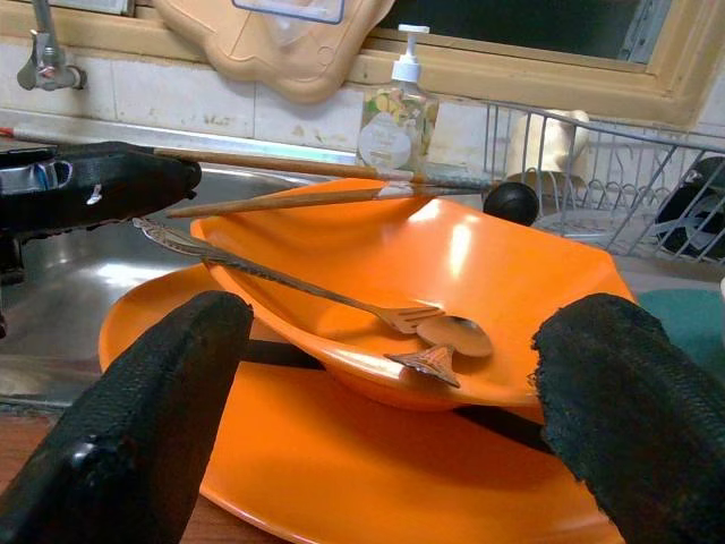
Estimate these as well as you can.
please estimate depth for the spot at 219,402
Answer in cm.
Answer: 8.6 cm.
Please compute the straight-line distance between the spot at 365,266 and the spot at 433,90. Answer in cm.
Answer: 40.9 cm.
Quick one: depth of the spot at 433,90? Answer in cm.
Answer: 59.6 cm.
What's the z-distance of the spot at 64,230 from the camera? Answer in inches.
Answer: 7.3 in.
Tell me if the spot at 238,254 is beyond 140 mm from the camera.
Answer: Yes.
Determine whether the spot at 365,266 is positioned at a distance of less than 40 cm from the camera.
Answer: Yes.
